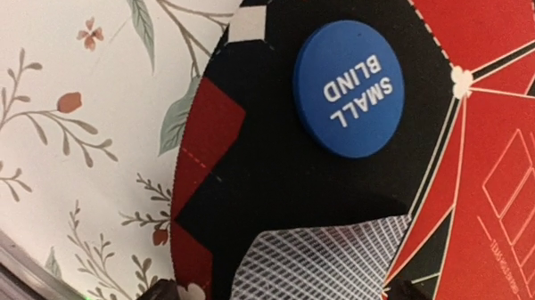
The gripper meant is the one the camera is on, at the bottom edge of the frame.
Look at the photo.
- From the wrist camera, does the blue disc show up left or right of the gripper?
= right
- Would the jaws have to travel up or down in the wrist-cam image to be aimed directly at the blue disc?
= up
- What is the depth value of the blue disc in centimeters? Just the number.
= 10.5
